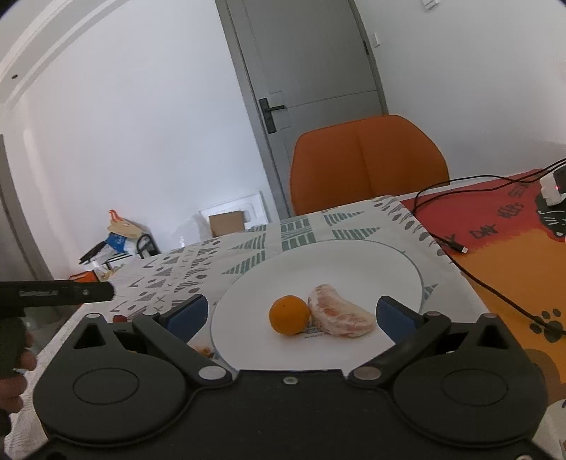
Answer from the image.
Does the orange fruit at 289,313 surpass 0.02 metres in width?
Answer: Yes.
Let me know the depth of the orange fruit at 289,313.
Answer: As far as I can tell, the orange fruit at 289,313 is 0.233 metres from the camera.
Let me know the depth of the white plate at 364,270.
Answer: The camera sees the white plate at 364,270 at a depth of 0.278 metres.
